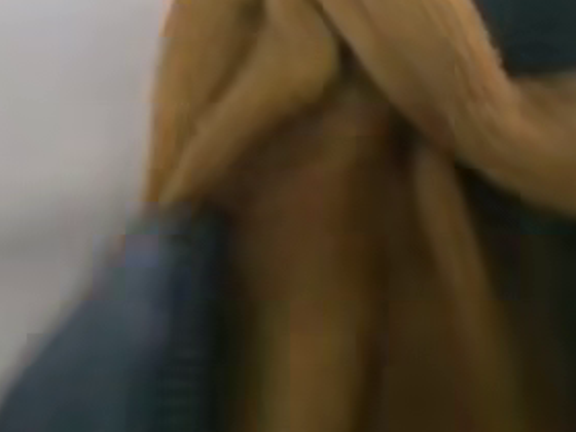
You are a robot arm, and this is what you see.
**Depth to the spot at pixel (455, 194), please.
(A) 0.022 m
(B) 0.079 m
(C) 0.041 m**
(B) 0.079 m

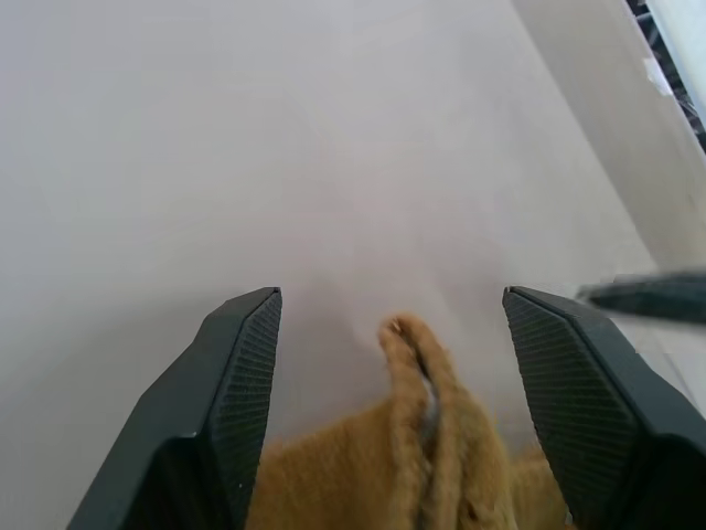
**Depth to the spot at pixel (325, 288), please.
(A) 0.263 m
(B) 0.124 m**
(B) 0.124 m

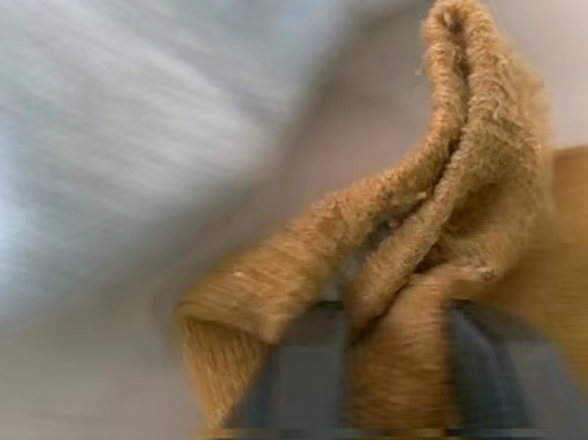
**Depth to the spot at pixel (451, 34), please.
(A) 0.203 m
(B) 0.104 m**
(B) 0.104 m

